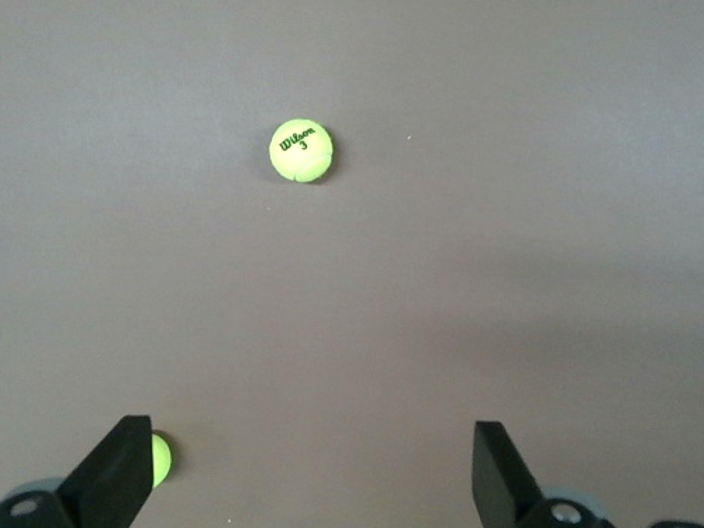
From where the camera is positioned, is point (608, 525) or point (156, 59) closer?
point (608, 525)

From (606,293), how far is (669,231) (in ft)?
0.33

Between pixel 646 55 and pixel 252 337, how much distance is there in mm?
560

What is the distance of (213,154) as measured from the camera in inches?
25.01

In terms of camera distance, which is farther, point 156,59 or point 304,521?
point 304,521

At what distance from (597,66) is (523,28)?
95 mm

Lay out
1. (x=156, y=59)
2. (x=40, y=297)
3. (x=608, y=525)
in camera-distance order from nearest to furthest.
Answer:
1. (x=608, y=525)
2. (x=156, y=59)
3. (x=40, y=297)

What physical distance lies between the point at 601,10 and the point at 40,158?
0.67m

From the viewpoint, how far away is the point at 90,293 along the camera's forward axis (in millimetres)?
665

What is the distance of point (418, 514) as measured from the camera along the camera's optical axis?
2.285ft

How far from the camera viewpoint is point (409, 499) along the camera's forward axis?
693 millimetres

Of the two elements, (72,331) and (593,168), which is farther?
(72,331)

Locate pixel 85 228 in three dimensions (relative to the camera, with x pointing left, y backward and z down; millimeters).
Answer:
(322, -653, -43)

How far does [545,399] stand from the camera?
668 millimetres

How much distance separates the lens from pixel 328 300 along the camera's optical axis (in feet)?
2.16

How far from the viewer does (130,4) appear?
612 mm

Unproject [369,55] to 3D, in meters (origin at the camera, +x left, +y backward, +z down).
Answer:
(-0.020, -0.613, -0.238)

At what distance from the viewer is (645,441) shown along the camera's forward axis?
672 mm

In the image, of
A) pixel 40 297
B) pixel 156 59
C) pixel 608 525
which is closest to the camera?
pixel 608 525

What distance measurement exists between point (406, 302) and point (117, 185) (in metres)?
0.37

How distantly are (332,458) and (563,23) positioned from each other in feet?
1.91

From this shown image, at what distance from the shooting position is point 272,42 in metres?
0.61

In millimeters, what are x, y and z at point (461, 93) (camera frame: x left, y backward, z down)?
(-125, -617, -195)
